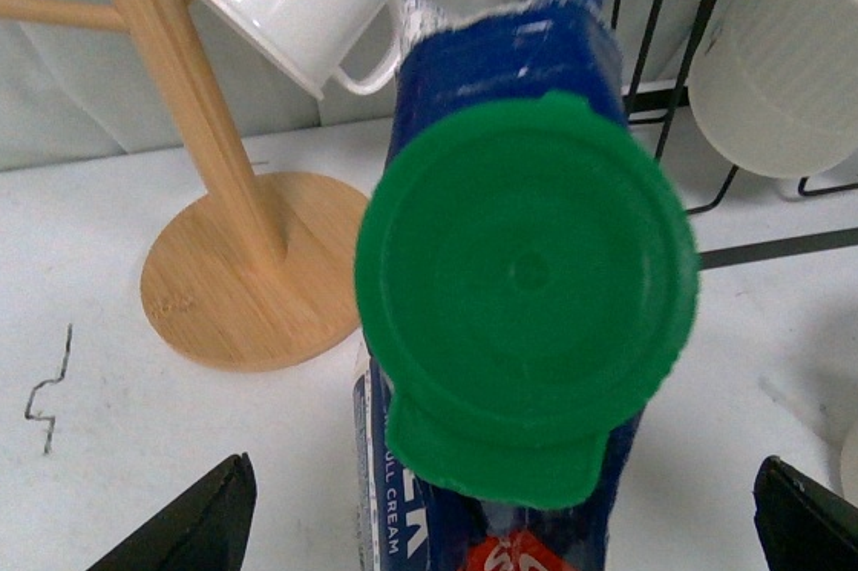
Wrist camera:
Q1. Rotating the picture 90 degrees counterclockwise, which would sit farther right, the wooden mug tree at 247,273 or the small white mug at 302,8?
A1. The wooden mug tree

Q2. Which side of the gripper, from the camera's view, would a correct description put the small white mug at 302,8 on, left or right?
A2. Left

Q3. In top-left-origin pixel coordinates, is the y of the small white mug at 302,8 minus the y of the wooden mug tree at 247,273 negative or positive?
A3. Negative

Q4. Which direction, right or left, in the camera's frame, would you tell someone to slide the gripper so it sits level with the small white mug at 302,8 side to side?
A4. Left

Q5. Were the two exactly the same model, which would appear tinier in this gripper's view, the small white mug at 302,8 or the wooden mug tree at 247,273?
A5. The wooden mug tree

